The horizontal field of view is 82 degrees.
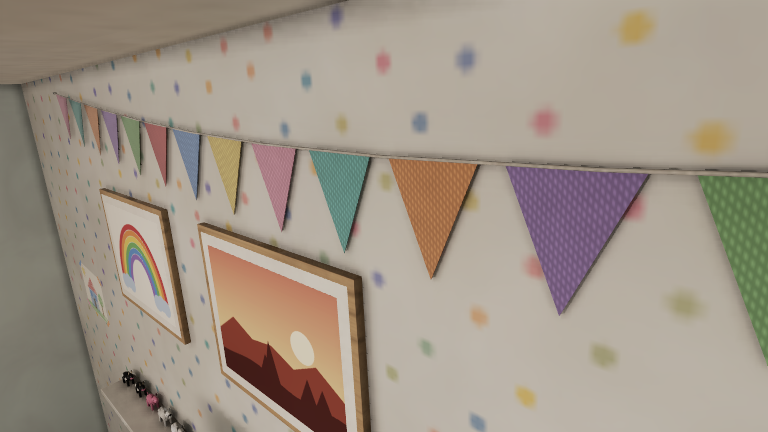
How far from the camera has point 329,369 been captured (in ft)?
2.39

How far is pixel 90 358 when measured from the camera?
7.656ft

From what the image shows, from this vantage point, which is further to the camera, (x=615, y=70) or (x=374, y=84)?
(x=374, y=84)

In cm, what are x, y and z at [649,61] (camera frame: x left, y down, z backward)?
(-20.9, -12.2, -34.6)

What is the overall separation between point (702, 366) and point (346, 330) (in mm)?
447

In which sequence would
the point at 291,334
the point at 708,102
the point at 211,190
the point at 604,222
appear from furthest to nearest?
the point at 211,190 > the point at 291,334 > the point at 604,222 > the point at 708,102

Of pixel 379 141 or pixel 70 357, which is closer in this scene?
pixel 379 141

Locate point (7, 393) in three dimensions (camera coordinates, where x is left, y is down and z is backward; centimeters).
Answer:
(180.3, 85.0, -210.2)

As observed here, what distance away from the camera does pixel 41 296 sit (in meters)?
2.14

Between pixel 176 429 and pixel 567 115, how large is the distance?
1457mm

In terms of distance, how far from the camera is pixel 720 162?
0.33 metres

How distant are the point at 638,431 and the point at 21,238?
2537 mm

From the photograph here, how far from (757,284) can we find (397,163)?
14.08 inches

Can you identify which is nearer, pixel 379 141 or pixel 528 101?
pixel 528 101

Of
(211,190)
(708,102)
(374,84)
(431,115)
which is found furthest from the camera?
(211,190)

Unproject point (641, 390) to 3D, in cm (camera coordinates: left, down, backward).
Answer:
(-23.9, 16.2, -40.8)

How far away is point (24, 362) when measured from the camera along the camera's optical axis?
213.3cm

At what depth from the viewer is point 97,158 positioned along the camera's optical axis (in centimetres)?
142.3

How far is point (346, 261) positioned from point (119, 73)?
2.904 feet

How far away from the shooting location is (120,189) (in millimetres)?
1333

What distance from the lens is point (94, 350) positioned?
2.21 meters

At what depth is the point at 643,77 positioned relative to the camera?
0.35 m

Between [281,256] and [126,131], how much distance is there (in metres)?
0.72
